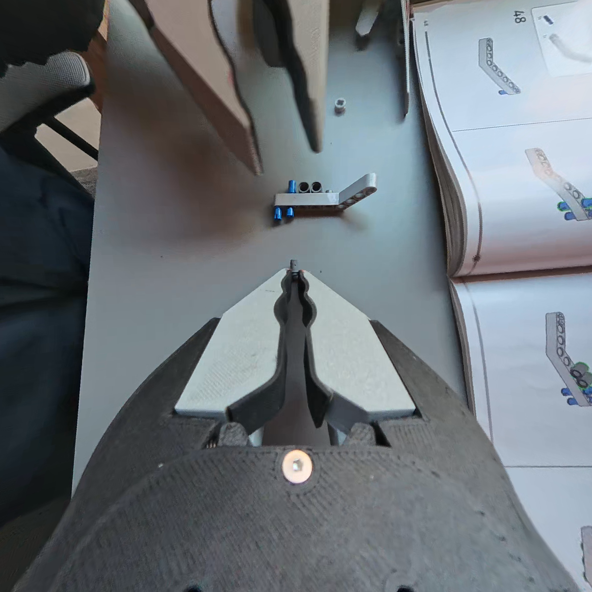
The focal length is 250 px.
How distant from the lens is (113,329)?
16.8 centimetres

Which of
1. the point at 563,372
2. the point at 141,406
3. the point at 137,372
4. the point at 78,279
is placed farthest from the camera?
the point at 78,279

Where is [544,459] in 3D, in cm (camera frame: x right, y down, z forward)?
(12.0, 7.9, 12.0)

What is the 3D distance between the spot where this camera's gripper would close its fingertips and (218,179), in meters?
0.090

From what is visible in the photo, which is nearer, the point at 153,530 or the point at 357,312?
the point at 153,530

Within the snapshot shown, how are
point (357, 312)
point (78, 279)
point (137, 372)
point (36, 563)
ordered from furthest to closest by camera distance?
point (78, 279), point (137, 372), point (357, 312), point (36, 563)

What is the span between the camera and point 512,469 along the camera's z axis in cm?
12.2

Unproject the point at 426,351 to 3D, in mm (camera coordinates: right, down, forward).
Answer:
(73, 31, 138)

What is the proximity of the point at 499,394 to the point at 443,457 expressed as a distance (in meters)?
0.099

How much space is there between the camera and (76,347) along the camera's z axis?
23.2 cm

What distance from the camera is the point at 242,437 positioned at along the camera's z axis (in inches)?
2.26

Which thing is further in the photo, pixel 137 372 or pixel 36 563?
pixel 137 372

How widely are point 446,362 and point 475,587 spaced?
0.372ft

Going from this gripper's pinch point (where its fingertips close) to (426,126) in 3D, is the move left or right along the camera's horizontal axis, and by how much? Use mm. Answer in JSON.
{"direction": "right", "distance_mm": 83}

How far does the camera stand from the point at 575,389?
4.72 inches

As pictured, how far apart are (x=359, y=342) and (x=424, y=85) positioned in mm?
172

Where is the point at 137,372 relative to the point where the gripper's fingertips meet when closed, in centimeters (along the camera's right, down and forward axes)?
(-10.2, 6.3, 0.8)

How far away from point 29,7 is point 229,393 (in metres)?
0.313

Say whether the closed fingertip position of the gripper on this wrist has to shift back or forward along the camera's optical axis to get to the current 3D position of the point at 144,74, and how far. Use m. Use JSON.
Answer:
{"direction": "forward", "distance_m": 0.048}

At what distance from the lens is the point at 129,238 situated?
178mm

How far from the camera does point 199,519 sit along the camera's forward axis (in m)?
0.043

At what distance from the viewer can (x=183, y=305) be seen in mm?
164

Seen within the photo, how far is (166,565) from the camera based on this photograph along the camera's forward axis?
3.8 cm

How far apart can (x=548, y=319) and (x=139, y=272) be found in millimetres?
242

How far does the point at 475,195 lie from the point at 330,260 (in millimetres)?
79

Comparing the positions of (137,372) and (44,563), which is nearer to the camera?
(44,563)

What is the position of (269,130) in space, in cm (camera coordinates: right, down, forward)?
(-1.8, -11.7, 17.5)
